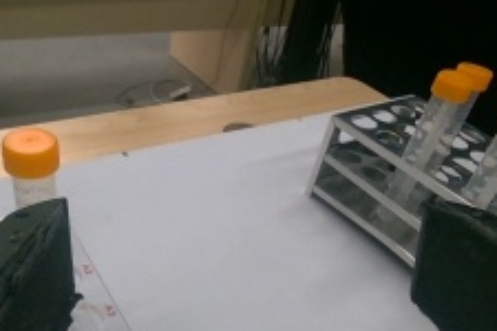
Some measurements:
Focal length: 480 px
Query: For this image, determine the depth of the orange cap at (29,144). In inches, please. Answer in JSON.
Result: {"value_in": 7.1}
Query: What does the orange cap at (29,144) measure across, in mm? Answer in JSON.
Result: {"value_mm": 20}
